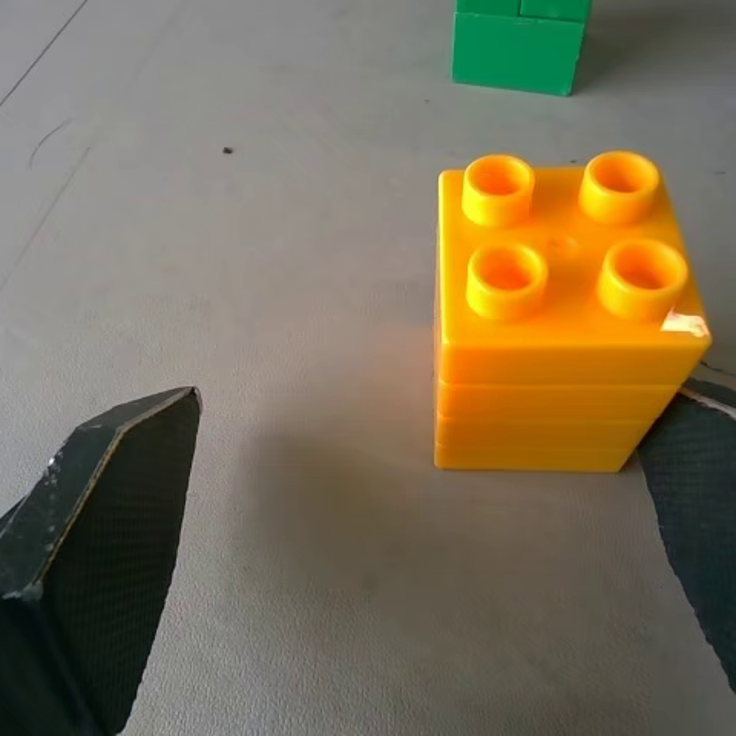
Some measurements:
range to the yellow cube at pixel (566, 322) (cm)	7.3
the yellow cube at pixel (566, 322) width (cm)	3.1
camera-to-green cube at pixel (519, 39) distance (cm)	14.2
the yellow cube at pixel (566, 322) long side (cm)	4.6
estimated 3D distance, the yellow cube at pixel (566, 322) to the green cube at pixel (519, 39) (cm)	10.1
